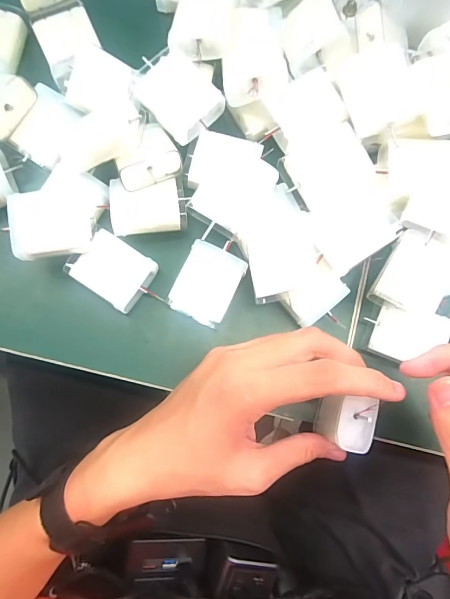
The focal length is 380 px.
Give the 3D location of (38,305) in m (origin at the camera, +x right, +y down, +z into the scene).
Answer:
(-0.134, 0.005, 0.274)

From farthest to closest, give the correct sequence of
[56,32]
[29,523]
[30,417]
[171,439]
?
[30,417]
[56,32]
[29,523]
[171,439]

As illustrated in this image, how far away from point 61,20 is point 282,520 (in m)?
0.491

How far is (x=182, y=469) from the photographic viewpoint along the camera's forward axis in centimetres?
21.0

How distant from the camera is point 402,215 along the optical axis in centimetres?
26.1

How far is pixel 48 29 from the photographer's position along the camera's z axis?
29.6 cm

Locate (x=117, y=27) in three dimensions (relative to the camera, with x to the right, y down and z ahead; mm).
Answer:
(-81, -201, 308)

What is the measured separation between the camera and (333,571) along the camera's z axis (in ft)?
1.189

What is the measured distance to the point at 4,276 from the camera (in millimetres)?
276

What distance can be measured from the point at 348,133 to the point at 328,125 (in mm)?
15

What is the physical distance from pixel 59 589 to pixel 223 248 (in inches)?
13.24

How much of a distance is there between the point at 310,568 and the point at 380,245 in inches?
12.95

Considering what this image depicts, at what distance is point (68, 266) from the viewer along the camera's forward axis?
263 mm

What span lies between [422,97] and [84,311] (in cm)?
26.3

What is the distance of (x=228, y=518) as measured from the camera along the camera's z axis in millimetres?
401

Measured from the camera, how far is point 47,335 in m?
0.270

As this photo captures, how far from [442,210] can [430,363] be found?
0.121 meters

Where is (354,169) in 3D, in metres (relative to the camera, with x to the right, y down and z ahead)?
(0.086, -0.085, 0.271)

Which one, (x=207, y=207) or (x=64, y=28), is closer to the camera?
(x=207, y=207)

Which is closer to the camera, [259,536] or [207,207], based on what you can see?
[207,207]

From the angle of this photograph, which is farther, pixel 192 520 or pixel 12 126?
pixel 192 520

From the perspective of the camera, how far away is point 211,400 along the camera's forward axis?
0.205 m

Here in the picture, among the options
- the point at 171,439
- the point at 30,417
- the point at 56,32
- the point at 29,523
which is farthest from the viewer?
the point at 30,417
